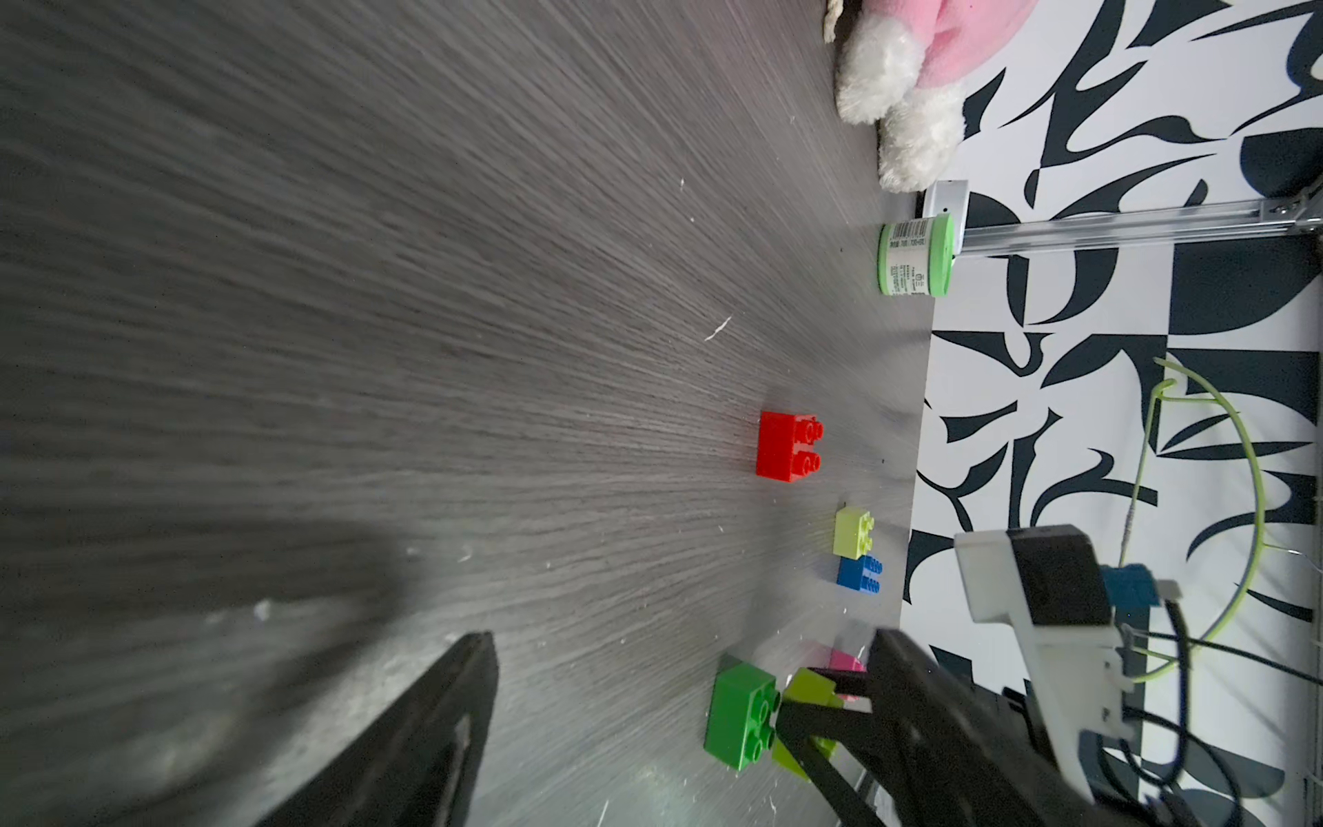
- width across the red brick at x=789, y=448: 3.1 centimetres
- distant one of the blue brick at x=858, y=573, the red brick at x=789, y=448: the blue brick
